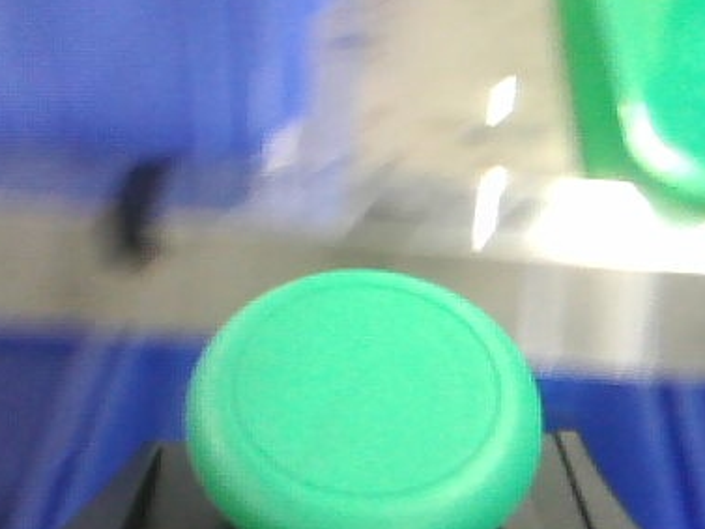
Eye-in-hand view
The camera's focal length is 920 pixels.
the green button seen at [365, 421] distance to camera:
8.8 centimetres
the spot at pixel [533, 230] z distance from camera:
32.2 centimetres
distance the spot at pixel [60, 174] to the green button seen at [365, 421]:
27.3 centimetres
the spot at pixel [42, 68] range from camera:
33.1 centimetres
